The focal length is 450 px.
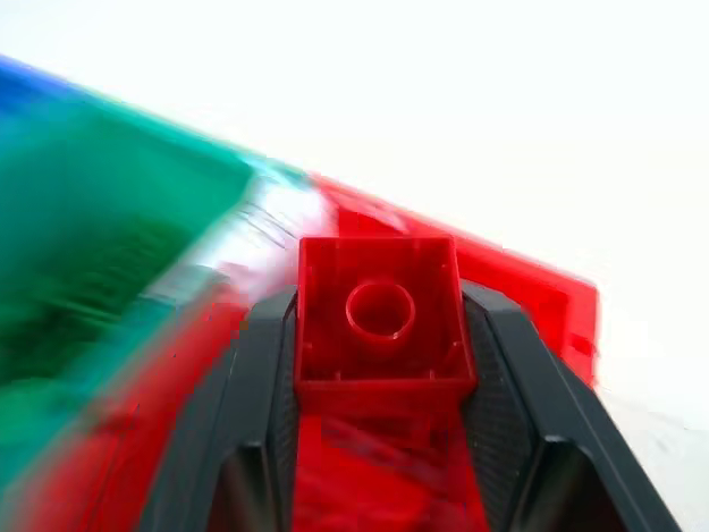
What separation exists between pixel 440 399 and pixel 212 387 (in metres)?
0.04

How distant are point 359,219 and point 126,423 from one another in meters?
0.10

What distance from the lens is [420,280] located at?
9.4cm

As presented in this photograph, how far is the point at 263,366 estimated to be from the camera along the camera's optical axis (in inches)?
2.58

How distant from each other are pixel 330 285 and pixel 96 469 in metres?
0.07

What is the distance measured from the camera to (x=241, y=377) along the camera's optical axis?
0.210 feet

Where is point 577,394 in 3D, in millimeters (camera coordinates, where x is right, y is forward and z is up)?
(31, 62, -18)

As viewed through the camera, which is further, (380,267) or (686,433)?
(686,433)

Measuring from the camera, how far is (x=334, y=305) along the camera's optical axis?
3.60 inches

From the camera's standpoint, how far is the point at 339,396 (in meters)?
0.08

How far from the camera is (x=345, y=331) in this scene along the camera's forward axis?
0.09 m

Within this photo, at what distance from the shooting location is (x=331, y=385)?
75mm

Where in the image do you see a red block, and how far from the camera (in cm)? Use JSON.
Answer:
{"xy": [379, 318], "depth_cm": 9.3}

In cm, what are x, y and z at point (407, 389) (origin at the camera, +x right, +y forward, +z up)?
(0.9, 7.5, -2.1)

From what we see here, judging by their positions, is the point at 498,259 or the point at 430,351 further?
the point at 498,259

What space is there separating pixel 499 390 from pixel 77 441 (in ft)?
0.31

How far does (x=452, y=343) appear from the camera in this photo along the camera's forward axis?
0.270 feet
